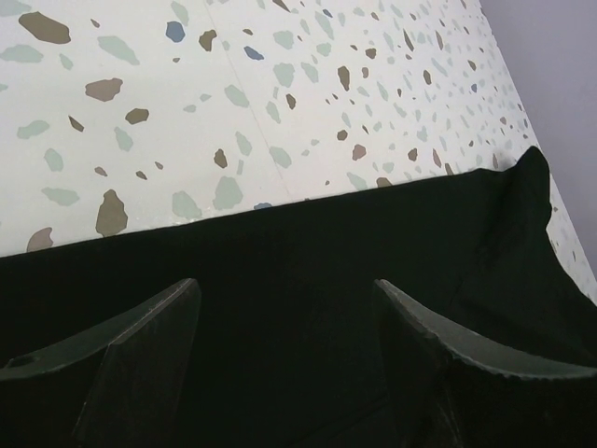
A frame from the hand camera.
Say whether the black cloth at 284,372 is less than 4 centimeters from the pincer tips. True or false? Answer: false
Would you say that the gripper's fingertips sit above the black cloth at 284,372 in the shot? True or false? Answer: true
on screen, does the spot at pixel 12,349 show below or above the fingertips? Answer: below
